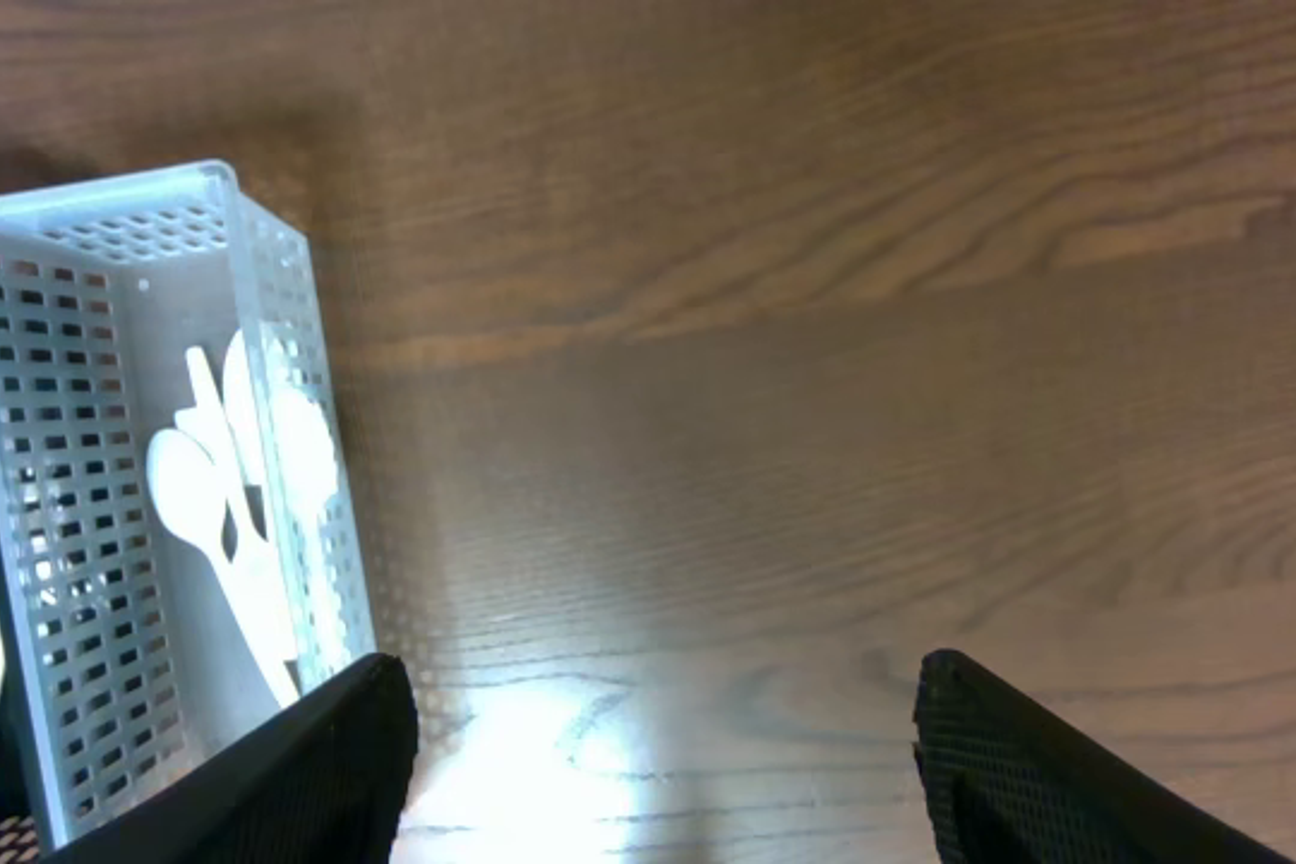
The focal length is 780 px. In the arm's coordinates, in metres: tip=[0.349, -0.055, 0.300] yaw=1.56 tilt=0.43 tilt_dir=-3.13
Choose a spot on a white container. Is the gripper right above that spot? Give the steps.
White container: pixel (116, 272)
Spot straight below the gripper: (658, 497)
Error right in the image: about -0.279 m
Error up in the image: about 0.114 m
Image right, in the arm's axes = (cos(yaw), sin(yaw)) = (cos(1.56), sin(1.56)) = (0.011, 1.000)
Image up, in the arm's axes = (-sin(yaw), cos(yaw)) = (-1.000, 0.011)
Move = error right * image right + error up * image up = -0.279 * (0.011, 1.000) + 0.114 * (-1.000, 0.011) = (-0.117, -0.278) m
New position = tip + move = (0.349, -0.055) + (-0.117, -0.278) = (0.232, -0.333) m
Distance to move = sqrt((-0.117)^2 + (-0.278)^2) = 0.302 m
Lined up (within 0.02 m)? 0.302 >= 0.02, so no
